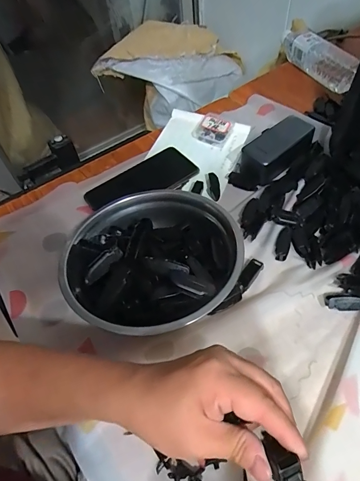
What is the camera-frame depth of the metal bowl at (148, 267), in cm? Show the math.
Edges: (58, 263), (244, 262)
Physical size across the line of sight ≈ 22.7 cm
Size in the image = √((244 - 58)² + (263 - 262)²) = 186 px
Focal length ≈ 340 px
Depth = focal length · physical size / size in the image = 340 · 22.7 / 186 = 41.5 cm
